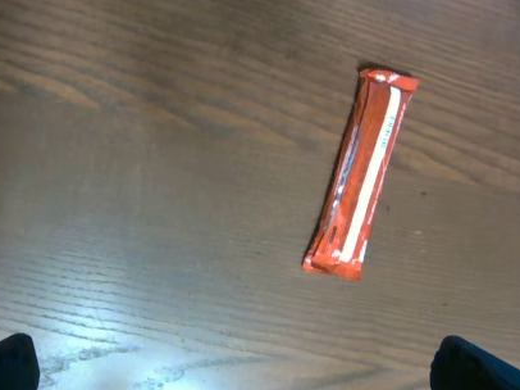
How much reach is still needed along the approach axis to get level with the orange-and-white packet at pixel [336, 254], in inches? Write numbers in words.
Answer:
nine inches
which way to nudge the arm for the orange-and-white packet, left or right
Answer:
right
